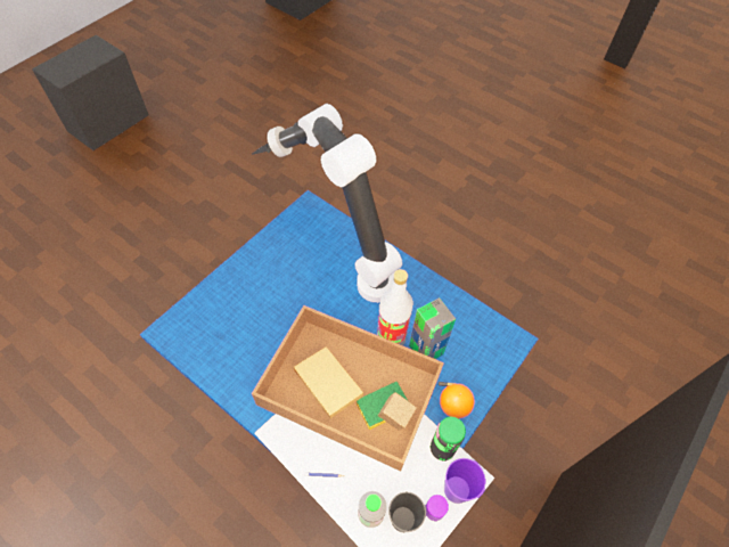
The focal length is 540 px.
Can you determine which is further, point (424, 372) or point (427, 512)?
point (424, 372)

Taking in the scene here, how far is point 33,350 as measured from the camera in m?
2.09

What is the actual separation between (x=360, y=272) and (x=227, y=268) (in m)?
0.39

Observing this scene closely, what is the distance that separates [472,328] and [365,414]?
379 mm

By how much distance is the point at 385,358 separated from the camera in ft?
4.51

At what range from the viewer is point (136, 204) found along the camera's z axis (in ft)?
8.24

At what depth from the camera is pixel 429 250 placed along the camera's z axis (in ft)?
7.90

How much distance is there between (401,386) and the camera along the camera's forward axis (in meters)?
1.33

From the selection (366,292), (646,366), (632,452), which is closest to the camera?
(632,452)

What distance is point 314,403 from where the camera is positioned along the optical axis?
130.5 centimetres

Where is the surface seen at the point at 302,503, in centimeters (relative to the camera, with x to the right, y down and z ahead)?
(-21.0, 77.7, 181.3)

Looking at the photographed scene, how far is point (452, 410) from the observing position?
124.9cm

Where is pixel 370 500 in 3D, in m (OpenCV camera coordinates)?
(0.013, 0.454, 1.071)

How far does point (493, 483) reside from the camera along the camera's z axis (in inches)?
73.36

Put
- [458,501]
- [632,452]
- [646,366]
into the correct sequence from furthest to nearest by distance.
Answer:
1. [646,366]
2. [632,452]
3. [458,501]

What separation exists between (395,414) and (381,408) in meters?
0.06

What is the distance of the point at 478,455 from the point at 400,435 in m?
0.77

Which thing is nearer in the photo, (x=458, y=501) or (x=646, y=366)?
(x=458, y=501)

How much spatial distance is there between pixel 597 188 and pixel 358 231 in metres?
1.79

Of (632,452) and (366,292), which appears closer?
(632,452)

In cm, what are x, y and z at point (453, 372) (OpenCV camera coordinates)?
(22.8, 25.1, 136.3)

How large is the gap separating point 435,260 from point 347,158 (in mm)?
1276

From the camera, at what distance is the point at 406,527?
115.8 cm
